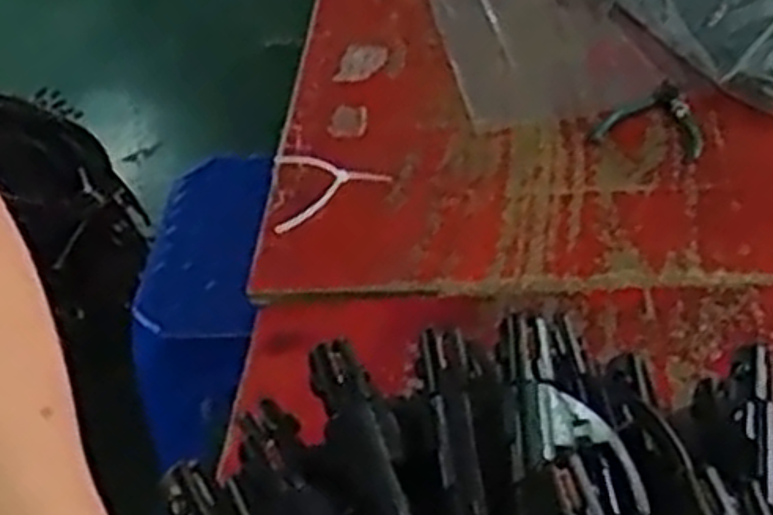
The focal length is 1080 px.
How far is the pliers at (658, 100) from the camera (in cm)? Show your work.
Edge pixels: (594, 126), (702, 150)
Real size across the view: about 10.1 cm
Apparent size = sqrt((702 - 594)^2 + (150 - 126)^2) = 111 px
Distance from the camera = focal length * real size / apparent size = 1080 * 10.1 / 111 = 98.3 cm
